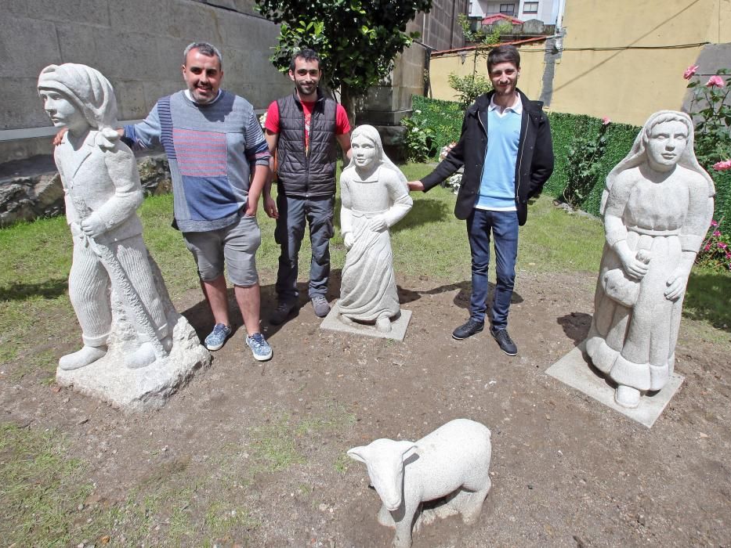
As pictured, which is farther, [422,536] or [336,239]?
[336,239]

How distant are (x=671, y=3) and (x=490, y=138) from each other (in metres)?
7.54

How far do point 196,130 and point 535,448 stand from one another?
9.63 feet

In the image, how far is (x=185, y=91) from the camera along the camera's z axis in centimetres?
306

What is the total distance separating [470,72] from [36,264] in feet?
37.2

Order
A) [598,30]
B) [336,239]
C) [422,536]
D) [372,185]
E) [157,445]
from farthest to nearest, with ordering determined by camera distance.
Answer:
[598,30], [336,239], [372,185], [157,445], [422,536]

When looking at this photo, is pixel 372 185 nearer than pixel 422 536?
No

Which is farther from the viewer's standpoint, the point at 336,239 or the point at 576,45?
the point at 576,45

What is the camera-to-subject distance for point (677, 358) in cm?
372

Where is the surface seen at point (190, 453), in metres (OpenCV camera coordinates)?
(-1.03, 1.06, 2.72)

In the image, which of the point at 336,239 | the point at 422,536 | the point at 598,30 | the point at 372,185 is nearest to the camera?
the point at 422,536

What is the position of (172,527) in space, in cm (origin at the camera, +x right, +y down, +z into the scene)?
(-96, 127, 230)

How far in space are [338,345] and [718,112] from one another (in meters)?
5.60

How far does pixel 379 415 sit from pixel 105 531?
161cm

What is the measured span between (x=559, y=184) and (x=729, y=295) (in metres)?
4.06

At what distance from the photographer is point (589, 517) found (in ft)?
7.81

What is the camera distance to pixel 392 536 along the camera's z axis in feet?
7.44

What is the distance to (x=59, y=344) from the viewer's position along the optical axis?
12.0 feet

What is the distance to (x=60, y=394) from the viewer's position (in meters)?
3.13

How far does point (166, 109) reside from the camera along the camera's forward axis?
2.98 meters

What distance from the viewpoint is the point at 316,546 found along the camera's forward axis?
2234 millimetres

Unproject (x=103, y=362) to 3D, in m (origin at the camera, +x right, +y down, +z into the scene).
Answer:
(-1.80, 0.61, 3.18)

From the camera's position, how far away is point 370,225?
12.2ft
